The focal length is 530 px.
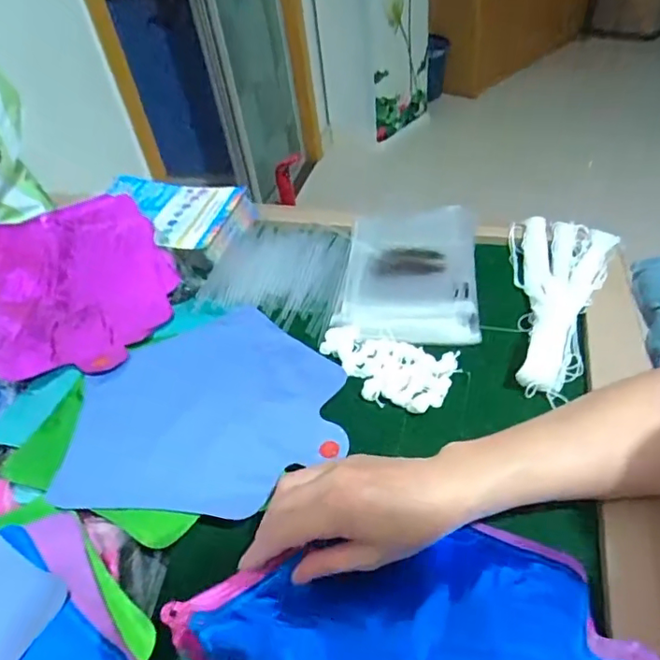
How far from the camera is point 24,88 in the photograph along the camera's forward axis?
163.0 centimetres

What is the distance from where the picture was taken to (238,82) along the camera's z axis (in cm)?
253.7

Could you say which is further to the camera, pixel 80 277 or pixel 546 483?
pixel 80 277

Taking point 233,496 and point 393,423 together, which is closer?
point 233,496

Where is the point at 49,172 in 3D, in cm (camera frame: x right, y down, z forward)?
(-87.1, -48.8, 183.2)

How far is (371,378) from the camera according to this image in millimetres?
488

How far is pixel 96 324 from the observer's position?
58.5 cm

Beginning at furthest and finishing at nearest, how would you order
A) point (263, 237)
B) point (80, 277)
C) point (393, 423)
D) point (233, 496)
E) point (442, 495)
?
point (263, 237)
point (80, 277)
point (393, 423)
point (233, 496)
point (442, 495)

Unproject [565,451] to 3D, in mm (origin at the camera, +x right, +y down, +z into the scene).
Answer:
(155, 80, 330)

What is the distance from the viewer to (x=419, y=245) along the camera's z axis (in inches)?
24.68

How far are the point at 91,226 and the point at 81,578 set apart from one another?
1.450ft

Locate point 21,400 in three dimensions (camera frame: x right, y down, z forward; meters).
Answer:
(-0.276, 0.066, 0.515)

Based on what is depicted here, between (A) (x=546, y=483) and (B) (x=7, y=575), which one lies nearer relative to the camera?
(A) (x=546, y=483)

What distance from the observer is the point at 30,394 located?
20.43 inches

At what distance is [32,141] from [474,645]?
1899 mm

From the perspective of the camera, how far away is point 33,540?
0.391 m

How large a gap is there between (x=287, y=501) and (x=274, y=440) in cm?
9.5

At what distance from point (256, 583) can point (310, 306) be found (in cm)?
30.5

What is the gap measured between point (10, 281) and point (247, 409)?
0.374 m

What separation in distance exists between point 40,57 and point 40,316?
1.250 metres

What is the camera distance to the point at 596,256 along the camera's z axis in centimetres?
57.1

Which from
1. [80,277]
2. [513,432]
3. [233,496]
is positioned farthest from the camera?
[80,277]

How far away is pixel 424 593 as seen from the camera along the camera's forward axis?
337 millimetres
